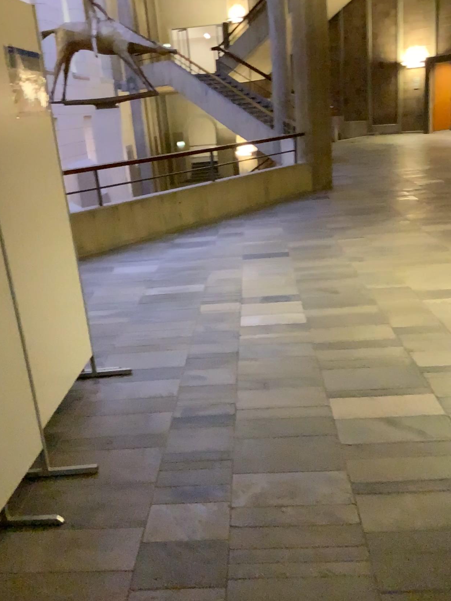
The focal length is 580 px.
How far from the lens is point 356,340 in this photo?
3506 millimetres

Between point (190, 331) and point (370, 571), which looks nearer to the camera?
point (370, 571)

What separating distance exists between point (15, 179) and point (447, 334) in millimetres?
2526

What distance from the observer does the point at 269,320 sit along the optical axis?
3.92m

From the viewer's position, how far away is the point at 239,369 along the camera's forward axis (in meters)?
3.25

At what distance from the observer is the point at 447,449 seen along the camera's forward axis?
7.80 feet

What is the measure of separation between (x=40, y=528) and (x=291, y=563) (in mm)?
908

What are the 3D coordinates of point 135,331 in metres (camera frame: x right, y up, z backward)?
(-0.61, -0.21, -3.94)

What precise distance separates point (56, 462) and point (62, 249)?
110cm

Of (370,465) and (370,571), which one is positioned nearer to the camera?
(370,571)

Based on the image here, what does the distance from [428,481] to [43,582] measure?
1.39m

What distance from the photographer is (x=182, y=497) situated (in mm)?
2220

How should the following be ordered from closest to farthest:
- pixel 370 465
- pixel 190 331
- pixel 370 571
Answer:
pixel 370 571
pixel 370 465
pixel 190 331

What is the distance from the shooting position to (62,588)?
6.04 feet

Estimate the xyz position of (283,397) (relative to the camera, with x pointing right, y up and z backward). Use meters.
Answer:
(0.29, -0.48, -2.91)

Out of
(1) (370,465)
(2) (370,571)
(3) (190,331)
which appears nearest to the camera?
(2) (370,571)

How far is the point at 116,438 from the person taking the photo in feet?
8.73

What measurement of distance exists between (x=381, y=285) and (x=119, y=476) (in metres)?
2.71

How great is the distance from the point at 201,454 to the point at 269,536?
1.89ft

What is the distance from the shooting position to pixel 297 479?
2.28m

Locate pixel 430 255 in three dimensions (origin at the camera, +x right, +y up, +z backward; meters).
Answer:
(1.74, 0.38, -4.95)

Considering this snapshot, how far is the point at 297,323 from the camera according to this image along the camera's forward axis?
151 inches
